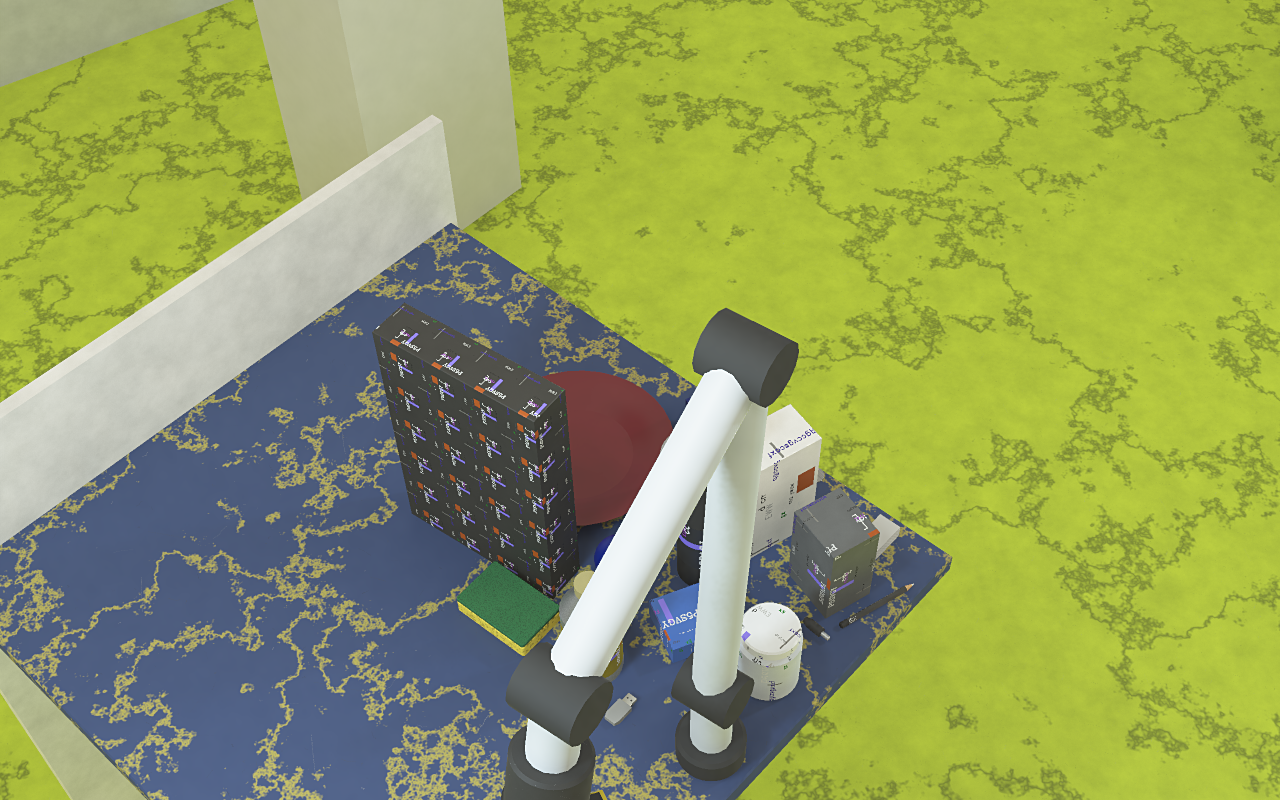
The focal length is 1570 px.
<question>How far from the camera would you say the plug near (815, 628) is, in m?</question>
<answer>1.76 m</answer>
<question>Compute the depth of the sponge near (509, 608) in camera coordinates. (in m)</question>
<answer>1.76 m</answer>
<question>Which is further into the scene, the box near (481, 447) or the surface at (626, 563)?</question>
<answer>the box near (481, 447)</answer>
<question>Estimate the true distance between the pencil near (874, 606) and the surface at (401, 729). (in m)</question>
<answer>0.54 m</answer>
